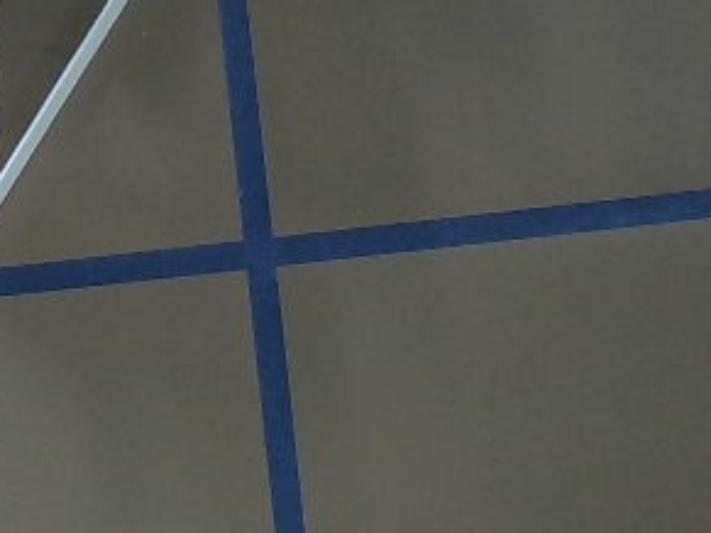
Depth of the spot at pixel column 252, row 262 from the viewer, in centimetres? 38.0 centimetres
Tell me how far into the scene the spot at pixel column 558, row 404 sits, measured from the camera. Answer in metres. 0.382 metres
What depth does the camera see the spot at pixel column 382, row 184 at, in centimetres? 38.6 centimetres
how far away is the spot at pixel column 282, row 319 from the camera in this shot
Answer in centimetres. 37.9 centimetres
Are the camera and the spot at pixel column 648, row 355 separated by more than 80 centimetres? no
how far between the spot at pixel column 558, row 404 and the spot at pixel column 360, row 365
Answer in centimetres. 6.7 centimetres
